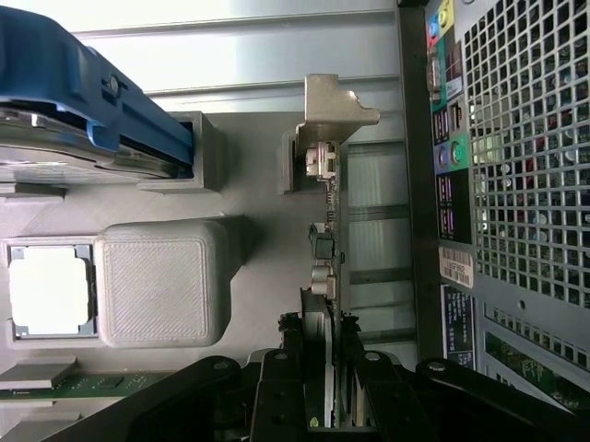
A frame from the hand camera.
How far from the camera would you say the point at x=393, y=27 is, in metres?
0.219

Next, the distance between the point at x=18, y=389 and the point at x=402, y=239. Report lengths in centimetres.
23.6

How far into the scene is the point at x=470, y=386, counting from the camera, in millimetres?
90

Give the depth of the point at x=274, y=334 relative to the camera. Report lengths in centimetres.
22.4

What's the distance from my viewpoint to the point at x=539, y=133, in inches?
4.8

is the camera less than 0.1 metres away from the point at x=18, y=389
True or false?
false

